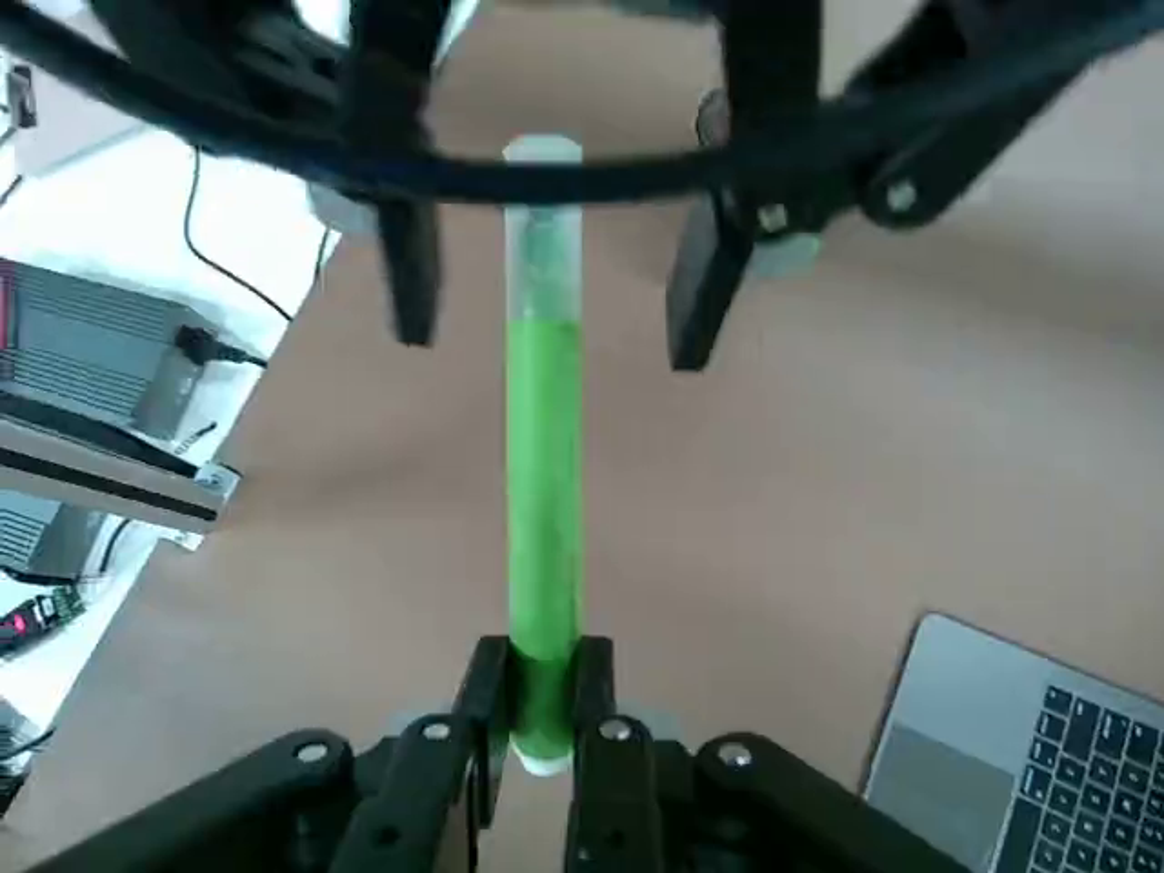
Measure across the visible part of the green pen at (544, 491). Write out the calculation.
True span ≈ 1.5 cm
Edge pixels: (506, 491), (581, 491)
Apparent span = 581 - 506 = 75 px
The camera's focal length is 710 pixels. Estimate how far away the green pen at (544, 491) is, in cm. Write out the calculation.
Depth = focal length × true span / apparent span = 710 × 1.5 / 75 = 14.2 cm
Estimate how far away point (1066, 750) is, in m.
0.484
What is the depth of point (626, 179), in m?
0.110
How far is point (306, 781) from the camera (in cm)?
9.7
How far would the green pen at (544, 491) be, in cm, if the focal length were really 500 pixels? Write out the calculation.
Depth = focal length × true span / apparent span = 500 × 1.5 / 75 = 10.0 cm
